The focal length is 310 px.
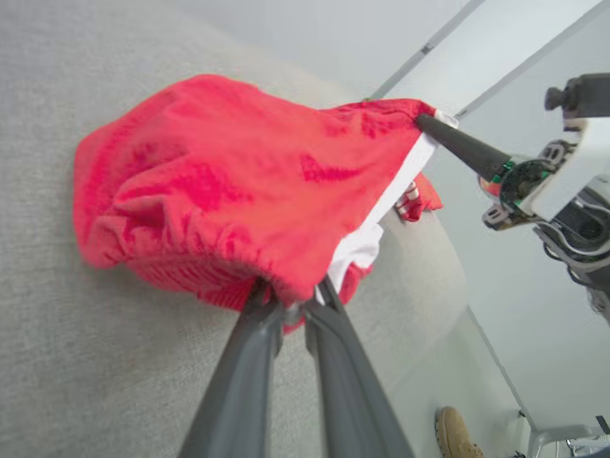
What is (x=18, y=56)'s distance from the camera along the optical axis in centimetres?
19.8

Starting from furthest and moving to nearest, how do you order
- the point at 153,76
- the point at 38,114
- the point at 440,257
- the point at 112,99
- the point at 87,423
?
the point at 440,257, the point at 153,76, the point at 112,99, the point at 38,114, the point at 87,423

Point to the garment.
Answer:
(248, 184)

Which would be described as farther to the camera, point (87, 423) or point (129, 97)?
point (129, 97)

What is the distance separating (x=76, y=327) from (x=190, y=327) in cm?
6.0

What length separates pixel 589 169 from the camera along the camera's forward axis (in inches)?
8.07

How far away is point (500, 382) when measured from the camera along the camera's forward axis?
5.823 feet

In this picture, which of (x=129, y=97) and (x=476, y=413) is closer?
(x=129, y=97)

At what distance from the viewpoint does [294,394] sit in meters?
0.21

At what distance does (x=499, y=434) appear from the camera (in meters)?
1.51

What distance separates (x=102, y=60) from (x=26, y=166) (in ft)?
0.45

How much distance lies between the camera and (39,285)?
142 millimetres

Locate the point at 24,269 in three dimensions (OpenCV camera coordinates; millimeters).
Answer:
(-134, 19, 141)

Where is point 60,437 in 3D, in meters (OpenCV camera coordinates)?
(-0.106, 0.090, 0.123)

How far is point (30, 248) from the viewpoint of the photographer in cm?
14.7

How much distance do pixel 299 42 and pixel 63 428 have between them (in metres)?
0.96

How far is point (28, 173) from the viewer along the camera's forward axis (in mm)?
163

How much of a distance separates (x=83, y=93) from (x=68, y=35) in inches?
2.70
